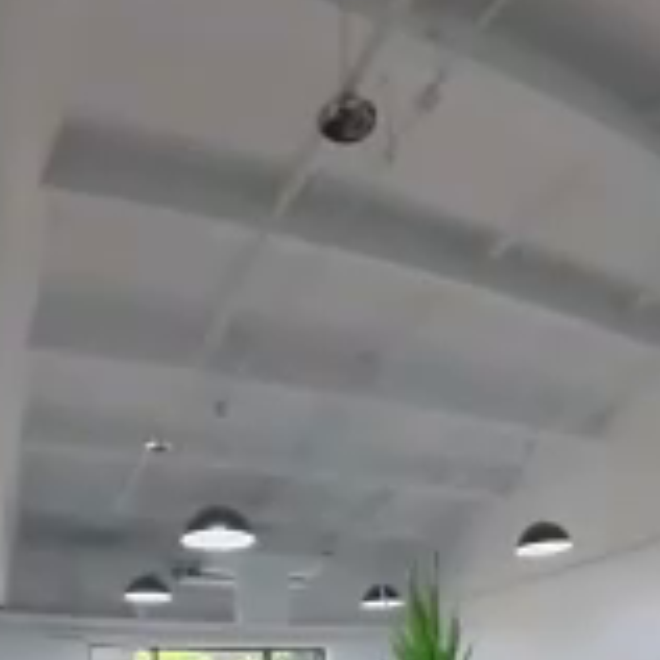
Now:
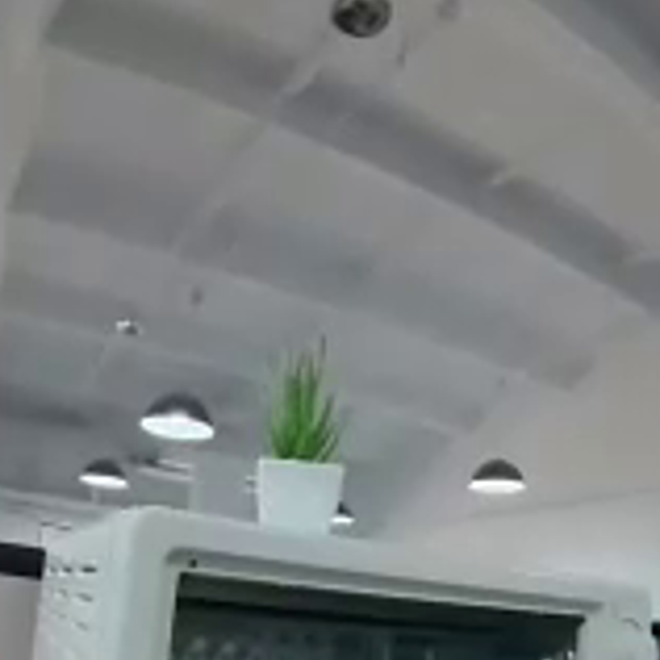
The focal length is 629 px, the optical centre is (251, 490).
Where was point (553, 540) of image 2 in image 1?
[611, 596]
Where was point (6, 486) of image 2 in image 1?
[51, 612]
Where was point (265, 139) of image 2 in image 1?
[267, 248]
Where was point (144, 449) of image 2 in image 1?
[185, 560]
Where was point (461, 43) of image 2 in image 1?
[444, 129]
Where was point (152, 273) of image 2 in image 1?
[173, 390]
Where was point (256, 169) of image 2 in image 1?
[262, 277]
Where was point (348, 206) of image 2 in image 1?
[356, 300]
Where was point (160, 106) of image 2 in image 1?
[162, 230]
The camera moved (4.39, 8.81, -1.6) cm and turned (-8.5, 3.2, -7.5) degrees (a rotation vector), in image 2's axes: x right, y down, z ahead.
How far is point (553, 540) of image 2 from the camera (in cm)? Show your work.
Same point in image 1: (611, 596)
Lens distortion: too large to triangulate
Depth by eye ≈ 573.0 cm
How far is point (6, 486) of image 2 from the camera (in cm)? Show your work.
Same point in image 1: (51, 612)
Lens distortion: too large to triangulate
Depth by eye ≈ 571.7 cm
